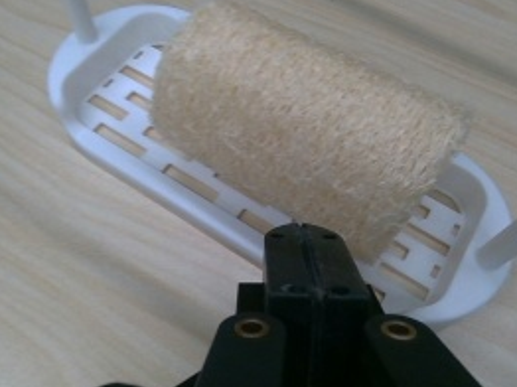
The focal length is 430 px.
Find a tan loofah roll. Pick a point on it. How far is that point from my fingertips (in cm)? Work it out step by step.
Where the fingertips would meet: pixel (289, 251), depth ≈ 11.2 cm
Tan loofah roll: pixel (324, 137), depth ≈ 10.6 cm
Forward = object depth − fingertip depth = 10.6 − 11.2 = -0.6 cm
Right of the fingertips ≈ 0.8 cm
Down from the fingertips ≈ -2.9 cm
Straight-line distance = √(forward² + right² + down²) = √((-0.6)² + 0.8² + (-2.9)²) = 3.1 cm
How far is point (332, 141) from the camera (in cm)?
10.5
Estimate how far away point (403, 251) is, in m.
0.143
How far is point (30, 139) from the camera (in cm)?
15.6
